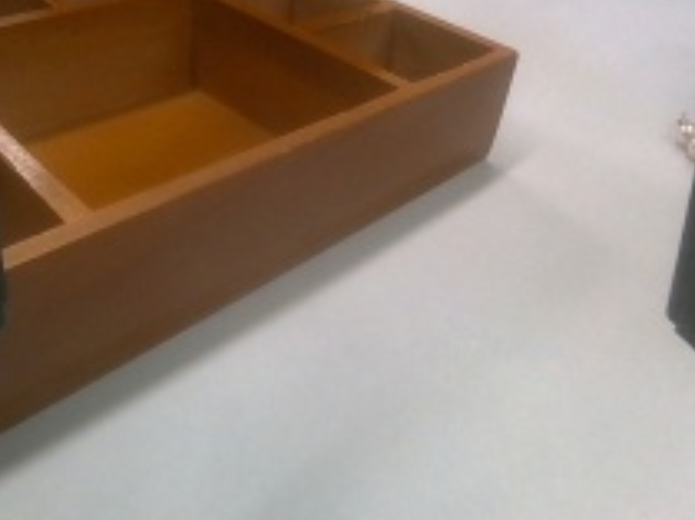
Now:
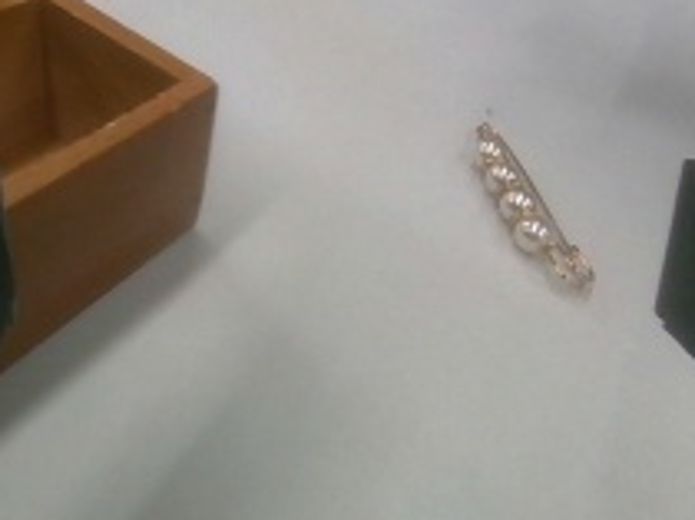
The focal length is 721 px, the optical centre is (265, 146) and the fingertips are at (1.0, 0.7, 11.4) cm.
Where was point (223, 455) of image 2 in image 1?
[516, 290]
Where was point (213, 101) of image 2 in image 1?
[514, 63]
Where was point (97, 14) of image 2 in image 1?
[434, 18]
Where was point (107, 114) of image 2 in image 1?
[433, 71]
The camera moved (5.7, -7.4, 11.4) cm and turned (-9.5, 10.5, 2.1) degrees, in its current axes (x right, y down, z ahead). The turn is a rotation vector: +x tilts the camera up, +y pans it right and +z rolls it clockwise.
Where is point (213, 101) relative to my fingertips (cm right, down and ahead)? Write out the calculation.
Match in image 1: (514, 63)
Lens distortion: small
Without the rotation = (514, 63) rotated by (9.5, -10.5, -2.1) degrees = (374, -62)
Disparity in y = -62 - 101 = -163 px
Pixels from centre = -62 - 146 = -208 px
Depth = (focal length * move down - pixels from centre * move ahead) / disparity = (721 * (-7.4) - (-208) * 11.4) / (-163) = (-5335.4 - (-2371.2)) / (-163) = -2964.2 / (-163) = 18.2 cm
Right of the camera = (x - centre x) * depth / focal length = (213 - 265) * 18.2 / 721 = -1.3 cm
Down from the camera = (y - centre y) * depth / focal length = (101 - 146) * 18.2 / 721 = -1.1 cm
Offset = (right, down, depth) - fingertips = (-1.3, -1.1, 18.2) - (1.0, 0.7, 11.4) = (-2.3, -1.8, 6.8) cm
Between the fingers? no
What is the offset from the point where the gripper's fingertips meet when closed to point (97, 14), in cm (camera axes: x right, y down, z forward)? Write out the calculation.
Match in image 1: (434, 18)
Lens distortion: small
Without the rotation = (434, 18) rotated by (9.5, -10.5, -2.1) degrees = (296, -109)
Disparity in x = 296 - 97 = 199 px
Pixels from centre = 296 - 265 = 31 px
Depth = (focal length * move right - pixels from centre * move ahead) / disparity = (721 * 5.7 - 31 * 11.4) / 199 = (4109.7 - 353.4) / 199 = 3756.3 / 199 = 18.9 cm
Right of the camera = (x - centre x) * depth / focal length = (97 - 265) * 18.9 / 721 = -4.4 cm
Down from the camera = (y - centre y) * depth / focal length = (14 - 146) * 18.9 / 721 = -3.5 cm
Offset = (right, down, depth) - fingertips = (-4.4, -3.5, 18.9) - (1.0, 0.7, 11.4) = (-5.4, -4.2, 7.5) cm
Between the fingers? no
